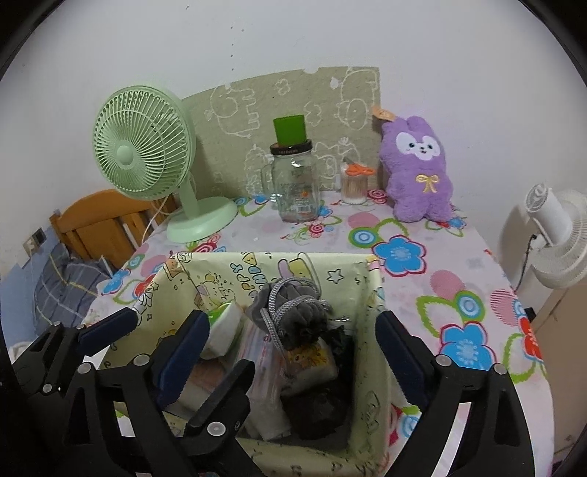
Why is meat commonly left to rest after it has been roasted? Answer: Resting helps the meat retain its juices when it is carved.
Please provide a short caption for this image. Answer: Gripper over a box of assorted items
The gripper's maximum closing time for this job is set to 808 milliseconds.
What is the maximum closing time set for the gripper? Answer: 808 milliseconds
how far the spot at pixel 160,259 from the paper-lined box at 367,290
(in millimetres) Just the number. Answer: 384
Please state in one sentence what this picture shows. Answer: A black robotic gripper is positioned around an open box of assorted items on a table with a floral covering.
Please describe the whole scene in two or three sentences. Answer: An open box with a patterned lining, holding bags and other items, stands on a table covered with a colourful floral cloth, with black gripper parts in the foreground. Behind it are a green fan, a glass jar with a green top and a purple plush toy in front of a patterned board. A wooden chair is visible on the left, and part of a white fan appears on the right.
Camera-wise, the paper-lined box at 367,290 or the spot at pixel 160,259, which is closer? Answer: paper-lined box at 367,290
